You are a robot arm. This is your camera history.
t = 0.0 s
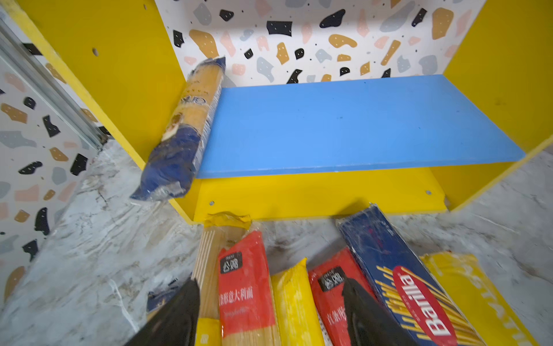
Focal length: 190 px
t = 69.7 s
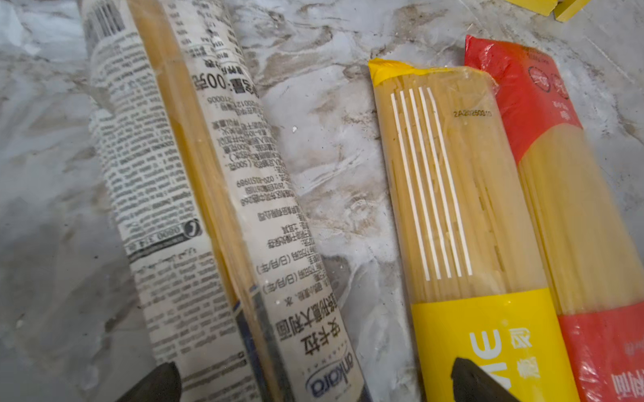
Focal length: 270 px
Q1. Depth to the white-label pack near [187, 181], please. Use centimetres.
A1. around 11.4 cm

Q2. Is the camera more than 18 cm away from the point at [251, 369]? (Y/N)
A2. N

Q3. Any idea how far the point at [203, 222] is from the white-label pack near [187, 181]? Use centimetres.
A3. around 1.8 cm

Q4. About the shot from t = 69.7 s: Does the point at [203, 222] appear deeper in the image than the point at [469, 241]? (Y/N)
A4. N

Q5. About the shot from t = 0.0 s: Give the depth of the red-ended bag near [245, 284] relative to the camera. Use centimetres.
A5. around 24.2 cm

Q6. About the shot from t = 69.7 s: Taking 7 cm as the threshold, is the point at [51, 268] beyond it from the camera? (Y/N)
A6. Y

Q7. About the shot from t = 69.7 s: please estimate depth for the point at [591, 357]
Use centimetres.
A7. around 14.2 cm

